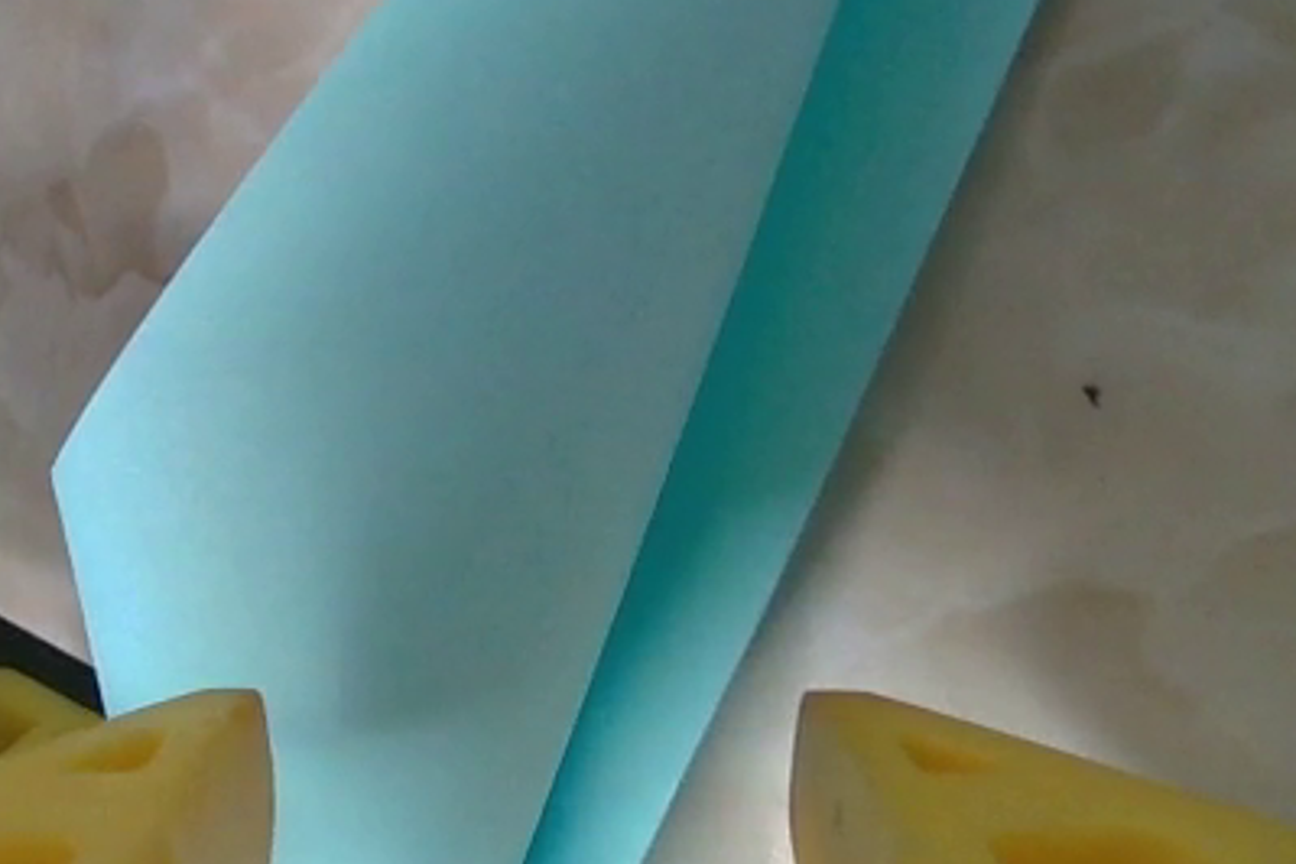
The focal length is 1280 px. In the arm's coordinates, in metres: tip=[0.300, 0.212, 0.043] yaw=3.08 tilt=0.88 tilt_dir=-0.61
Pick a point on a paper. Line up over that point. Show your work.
Paper: at (371, 560)
Going straight down, the gripper lands at: (767, 663)
Offset right in the image ~ -0.017 m
Offset up in the image ~ 0.012 m
Image right, in the arm's axes = (cos(yaw), sin(yaw)) = (cos(3.08), sin(3.08)) = (-0.998, 0.062)
Image up, in the arm's axes = (-sin(yaw), cos(yaw)) = (-0.062, -0.998)
Move = offset right * image right + offset up * image up = -0.017 * (-0.998, 0.062) + 0.012 * (-0.062, -0.998) = (0.016, -0.013) m
Target = tip + move = (0.300, 0.212) + (0.016, -0.013) = (0.316, 0.199) m
Length of the move = sqrt(0.016**2 + (-0.013)**2) = 0.021 m
Lined up before the move (within 0.02 m)? 0.021 >= 0.02, so no
